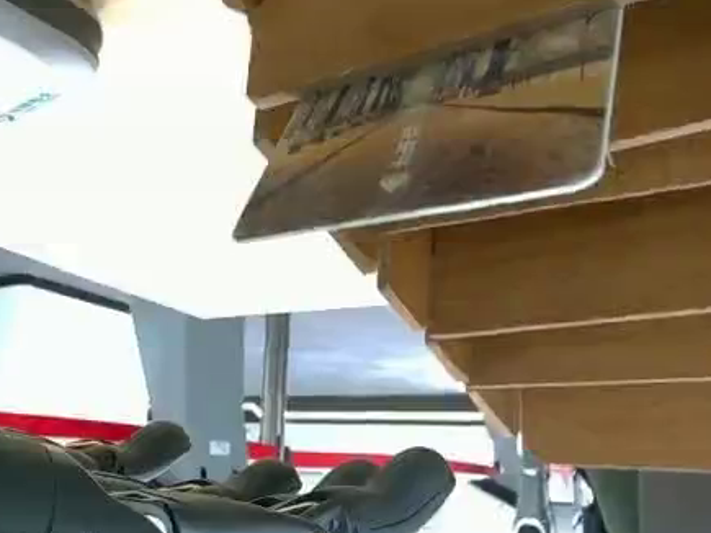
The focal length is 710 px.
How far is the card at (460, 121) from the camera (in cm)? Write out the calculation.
Physical size ≈ 5.3 cm
Edges: (274, 156), (615, 93)
Size in pixels = sqrt((615 - 274)^2 + (156 - 93)^2) = 347 px
Depth = focal length * physical size / size in pixels = 710 * 5.3 / 347 = 10.8 cm
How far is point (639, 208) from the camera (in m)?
0.16
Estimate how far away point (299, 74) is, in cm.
12.6
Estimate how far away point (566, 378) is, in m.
0.18
